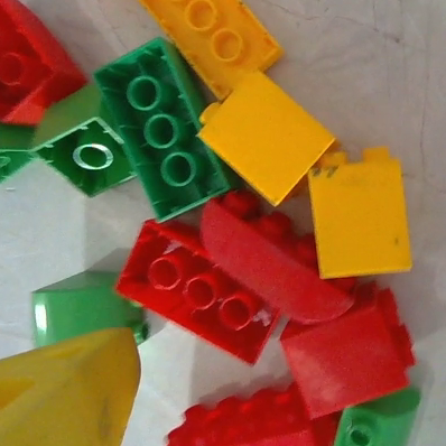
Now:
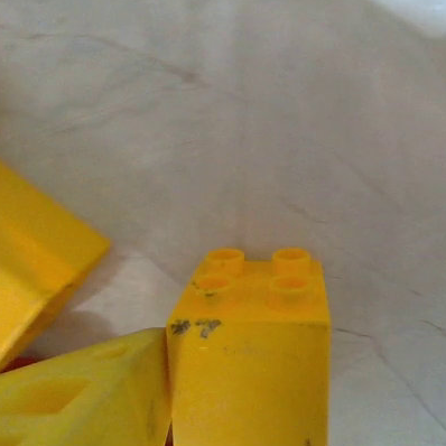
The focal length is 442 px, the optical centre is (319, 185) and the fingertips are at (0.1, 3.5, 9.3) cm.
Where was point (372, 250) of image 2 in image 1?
out of view
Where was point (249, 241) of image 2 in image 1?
[427, 141]
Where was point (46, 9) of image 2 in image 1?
[320, 3]
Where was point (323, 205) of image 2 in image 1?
out of view
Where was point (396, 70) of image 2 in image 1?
out of view
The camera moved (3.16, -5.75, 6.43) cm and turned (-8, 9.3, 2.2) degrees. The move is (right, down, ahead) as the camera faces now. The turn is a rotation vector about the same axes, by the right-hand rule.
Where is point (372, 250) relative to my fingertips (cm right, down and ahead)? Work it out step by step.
Match in image 1: out of view, so can't triangulate
Depth by eye ≈ 11.6 cm
Right of the camera = (x - centre x) · depth / focal length = (372 - 319) · 11.6 / 442 = 1.4 cm
Down from the camera = (y - centre y) · depth / focal length = (250 - 185) · 11.6 / 442 = 1.7 cm
From the fingertips = (right, down, depth) - fingertips = (1.4, 1.7, 11.6) - (0.1, 3.5, 9.3) = (1.3, -1.8, 2.3) cm
Between the fingers? no
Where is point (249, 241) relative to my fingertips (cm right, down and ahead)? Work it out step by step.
Match in image 1: (427, 141)
Lens distortion: small
Without the rotation = (427, 141) rotated by (8, -9.3, -2.2) degrees = (352, 76)
Parallax in y = 76 - 241 = -165 px
Pixels from centre = 76 - 185 = -109 px
Depth = (focal length · move down - pixels from centre · move ahead) / parallax = (442 · (-5.75) - (-109) · 6.43) / (-165) = (-2541.5 - (-700.87)) / (-165) = -1840.63 / (-165) = 11.2 cm
Right of the camera = (x - centre x) · depth / focal length = (249 - 319) · 11.2 / 442 = -1.8 cm
Down from the camera = (y - centre y) · depth / focal length = (241 - 185) · 11.2 / 442 = 1.4 cm
From the fingertips = (right, down, depth) - fingertips = (-1.8, 1.4, 11.2) - (0.1, 3.5, 9.3) = (-1.9, -2.1, 1.9) cm
Between the fingers? no
